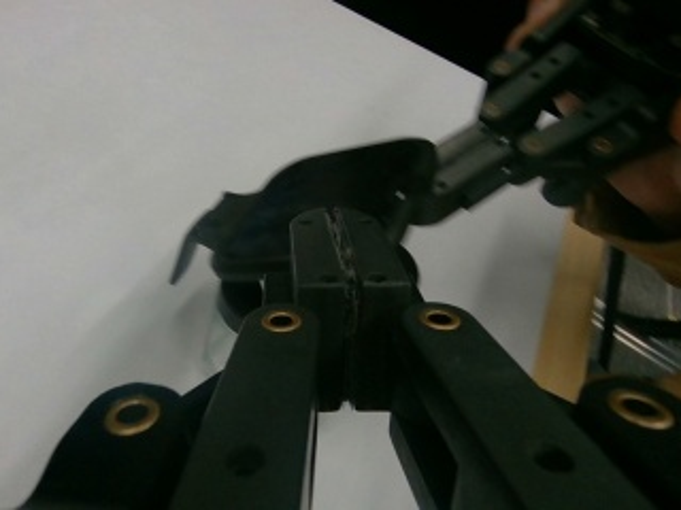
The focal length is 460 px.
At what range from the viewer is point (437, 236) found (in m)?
0.35

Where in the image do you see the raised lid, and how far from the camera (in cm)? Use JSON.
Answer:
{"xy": [326, 185], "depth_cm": 17.2}

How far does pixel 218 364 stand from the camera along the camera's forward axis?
0.781ft

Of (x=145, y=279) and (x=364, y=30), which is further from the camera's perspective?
(x=364, y=30)

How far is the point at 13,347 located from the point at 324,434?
15.8cm

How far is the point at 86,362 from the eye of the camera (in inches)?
8.41

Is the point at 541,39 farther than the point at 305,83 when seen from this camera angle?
No

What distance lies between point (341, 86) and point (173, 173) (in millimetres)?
200

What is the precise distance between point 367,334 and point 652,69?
15.5cm

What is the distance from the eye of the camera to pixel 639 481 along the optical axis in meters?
0.06

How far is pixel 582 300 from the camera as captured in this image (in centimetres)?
36.4

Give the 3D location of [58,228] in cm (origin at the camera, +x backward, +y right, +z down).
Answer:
(-24.9, -16.2, -1.5)

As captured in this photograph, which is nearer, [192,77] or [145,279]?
[145,279]

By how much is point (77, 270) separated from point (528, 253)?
0.32 metres

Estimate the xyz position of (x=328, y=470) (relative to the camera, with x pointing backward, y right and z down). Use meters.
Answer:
(-0.225, -0.006, 0.106)

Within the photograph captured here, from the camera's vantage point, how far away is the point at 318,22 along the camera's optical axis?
49.3 centimetres

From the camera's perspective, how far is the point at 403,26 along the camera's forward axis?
2.014 ft

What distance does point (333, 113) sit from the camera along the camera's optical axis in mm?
402
